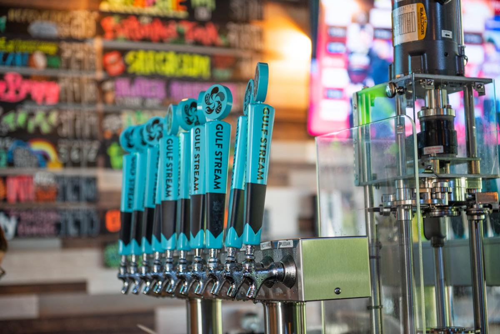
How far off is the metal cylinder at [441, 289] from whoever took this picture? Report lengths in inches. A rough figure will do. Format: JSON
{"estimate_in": 74}

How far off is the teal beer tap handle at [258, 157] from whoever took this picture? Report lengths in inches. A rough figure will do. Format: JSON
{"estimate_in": 63}

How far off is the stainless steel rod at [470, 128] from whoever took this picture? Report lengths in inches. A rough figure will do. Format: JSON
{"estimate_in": 70}

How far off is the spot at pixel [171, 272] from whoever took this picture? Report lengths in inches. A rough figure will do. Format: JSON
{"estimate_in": 72}

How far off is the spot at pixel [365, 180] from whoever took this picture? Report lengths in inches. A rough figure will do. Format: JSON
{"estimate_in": 72}

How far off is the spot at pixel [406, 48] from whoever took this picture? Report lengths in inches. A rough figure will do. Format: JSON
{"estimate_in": 70}

